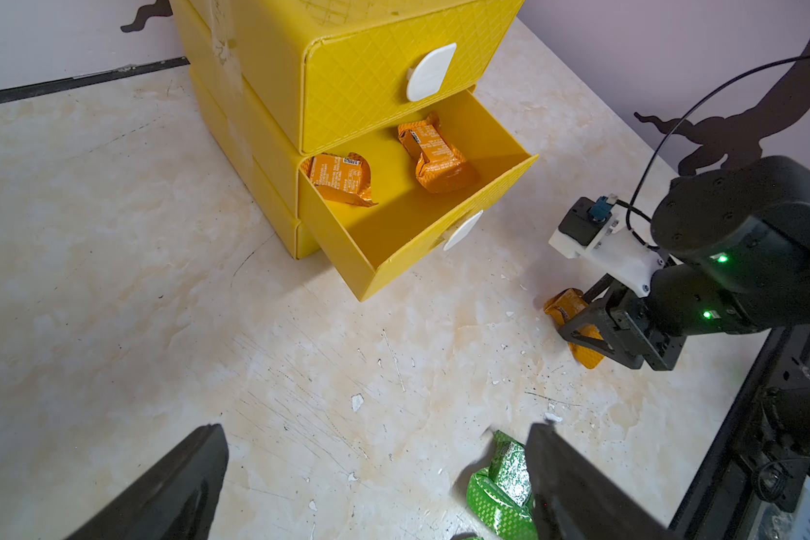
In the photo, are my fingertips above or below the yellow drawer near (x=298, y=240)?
Below.

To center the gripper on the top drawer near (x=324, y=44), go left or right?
Left.

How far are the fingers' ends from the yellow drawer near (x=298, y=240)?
Approximately 8.8 inches.

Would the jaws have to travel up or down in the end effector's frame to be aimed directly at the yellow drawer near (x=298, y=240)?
Down.

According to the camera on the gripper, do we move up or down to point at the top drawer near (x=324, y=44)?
Up.

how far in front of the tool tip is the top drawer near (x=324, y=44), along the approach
Approximately 4.6 inches.

